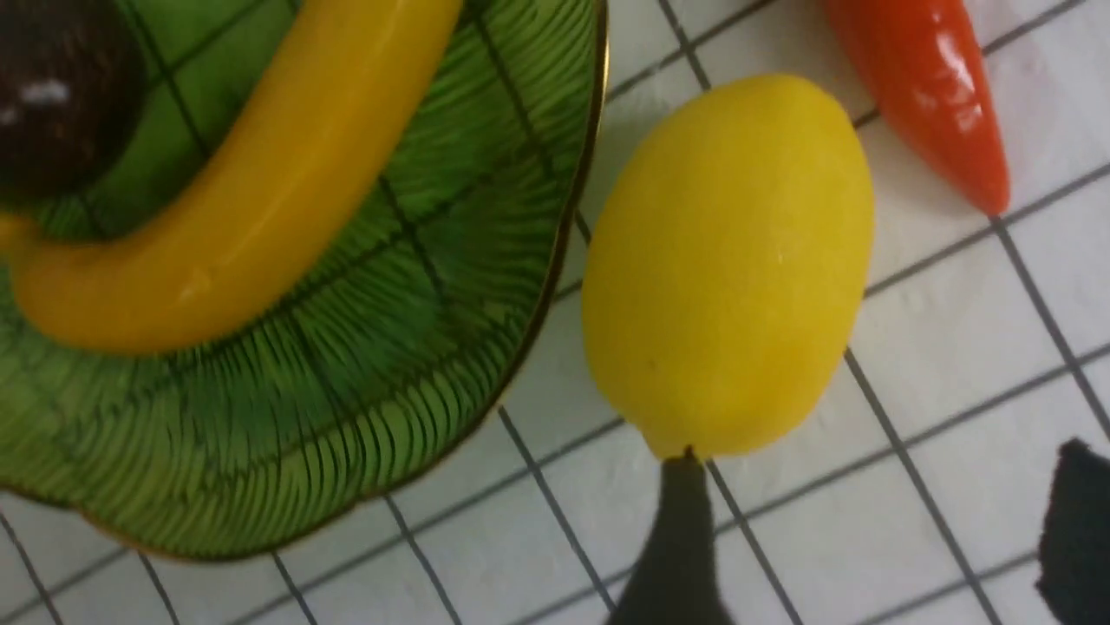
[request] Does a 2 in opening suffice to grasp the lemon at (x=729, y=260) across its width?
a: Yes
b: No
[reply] b: No
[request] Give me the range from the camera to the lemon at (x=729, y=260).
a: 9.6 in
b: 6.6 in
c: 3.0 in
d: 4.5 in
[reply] b: 6.6 in
